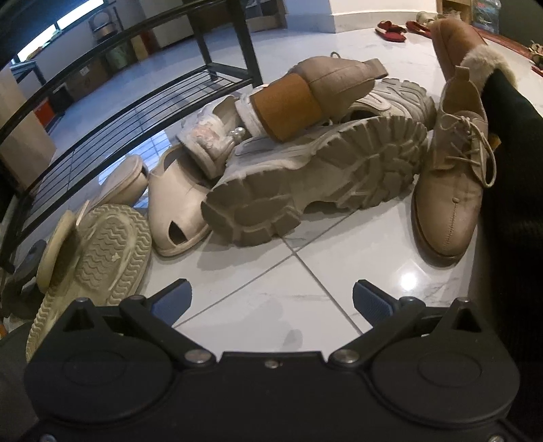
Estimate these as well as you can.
**Question:** Depth comparison between the chunky grey sneaker at (315, 177) and the cream sandal at (176, 207): which is farther? Return JSON.
**Answer:** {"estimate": "cream sandal"}

**Question:** Guess how far the tan block-heel shoe at (305, 99) is from the lens. Answer in centimetres. Return JSON.
**Answer:** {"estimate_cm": 20.4}

**Question:** How much distance separates the camera from the cream shoe sole-up at (101, 258) in centimetres? Return JSON.
**Answer:** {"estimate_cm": 24.6}

**Question:** Need depth of the spot at pixel (98, 89) from the camera. Answer in centimetres. Return JSON.
**Answer:** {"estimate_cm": 184.0}

**Question:** In terms of depth, which comes first from the camera: the spot at pixel (415, 169) or the spot at pixel (180, 176)? Return JSON.
**Answer:** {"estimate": "spot at pixel (415, 169)"}

**Question:** Seen from the camera, which is farther off, the spot at pixel (186, 43) or the spot at pixel (90, 295)? Return JSON.
**Answer:** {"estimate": "spot at pixel (186, 43)"}

